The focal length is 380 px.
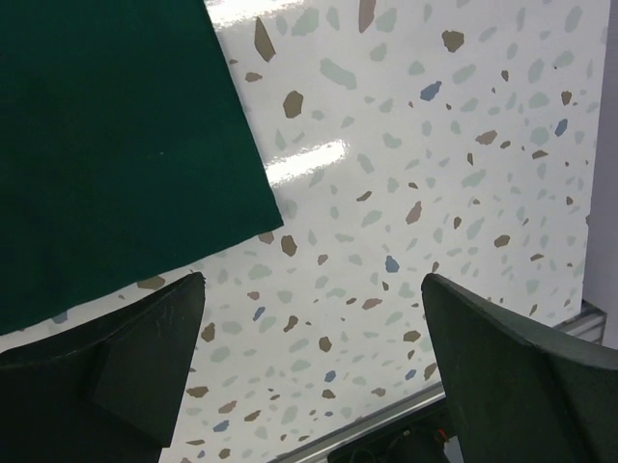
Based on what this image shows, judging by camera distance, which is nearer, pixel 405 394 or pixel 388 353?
pixel 388 353

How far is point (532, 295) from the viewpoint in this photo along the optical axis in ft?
1.436

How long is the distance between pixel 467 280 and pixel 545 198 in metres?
0.112

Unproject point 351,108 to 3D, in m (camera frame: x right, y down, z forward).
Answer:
(0.026, -0.096, 0.283)

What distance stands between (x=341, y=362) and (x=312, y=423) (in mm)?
89

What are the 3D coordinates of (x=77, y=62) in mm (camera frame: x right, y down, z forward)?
(-141, -103, 221)

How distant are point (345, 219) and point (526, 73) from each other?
195mm

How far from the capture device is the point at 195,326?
0.454 ft

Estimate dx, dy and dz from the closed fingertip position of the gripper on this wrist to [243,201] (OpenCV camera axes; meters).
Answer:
(-0.053, -0.045, 0.136)

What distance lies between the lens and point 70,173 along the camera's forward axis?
0.799 ft

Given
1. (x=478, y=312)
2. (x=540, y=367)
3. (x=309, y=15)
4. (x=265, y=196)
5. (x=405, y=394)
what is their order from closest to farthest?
(x=540, y=367), (x=478, y=312), (x=309, y=15), (x=265, y=196), (x=405, y=394)

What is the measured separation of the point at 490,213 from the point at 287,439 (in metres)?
0.323

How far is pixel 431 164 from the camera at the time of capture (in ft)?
1.063

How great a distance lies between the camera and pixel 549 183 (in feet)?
1.223

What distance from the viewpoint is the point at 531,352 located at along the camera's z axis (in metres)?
0.076

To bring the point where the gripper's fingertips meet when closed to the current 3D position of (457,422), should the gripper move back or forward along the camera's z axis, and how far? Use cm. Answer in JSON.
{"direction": "back", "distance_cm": 3.4}

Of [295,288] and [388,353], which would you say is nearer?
[295,288]

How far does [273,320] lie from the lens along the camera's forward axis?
344mm

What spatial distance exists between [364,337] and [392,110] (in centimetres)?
22.0

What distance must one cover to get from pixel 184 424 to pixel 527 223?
0.397 metres

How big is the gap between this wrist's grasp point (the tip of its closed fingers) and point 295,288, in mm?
190

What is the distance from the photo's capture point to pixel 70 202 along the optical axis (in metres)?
0.251

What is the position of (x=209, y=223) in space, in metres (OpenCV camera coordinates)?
(-0.081, -0.011, 0.284)

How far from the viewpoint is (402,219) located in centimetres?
33.9

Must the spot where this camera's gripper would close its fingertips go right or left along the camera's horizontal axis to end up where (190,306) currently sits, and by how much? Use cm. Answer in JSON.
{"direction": "left", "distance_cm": 4.3}

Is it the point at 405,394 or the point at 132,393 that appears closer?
the point at 132,393

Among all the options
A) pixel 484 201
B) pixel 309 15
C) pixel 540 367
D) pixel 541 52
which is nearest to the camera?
pixel 540 367
